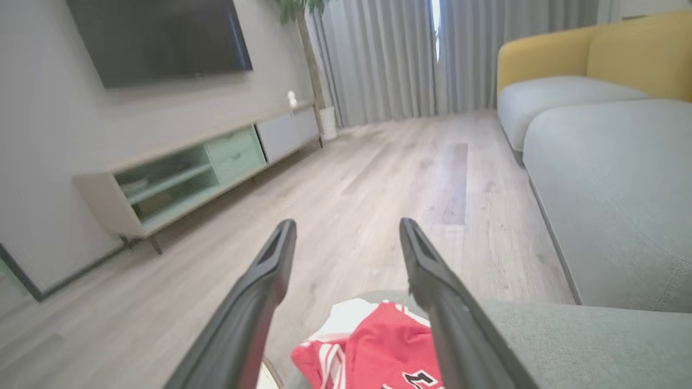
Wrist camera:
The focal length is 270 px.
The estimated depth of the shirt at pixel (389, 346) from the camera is 9.4 inches.
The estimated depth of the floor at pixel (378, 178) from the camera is 69.7 inches.
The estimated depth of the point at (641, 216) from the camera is 17.2 inches.
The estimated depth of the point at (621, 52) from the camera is 55.9 inches.
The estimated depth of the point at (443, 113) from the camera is 127.9 inches.
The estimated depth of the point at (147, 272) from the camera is 50.5 inches.
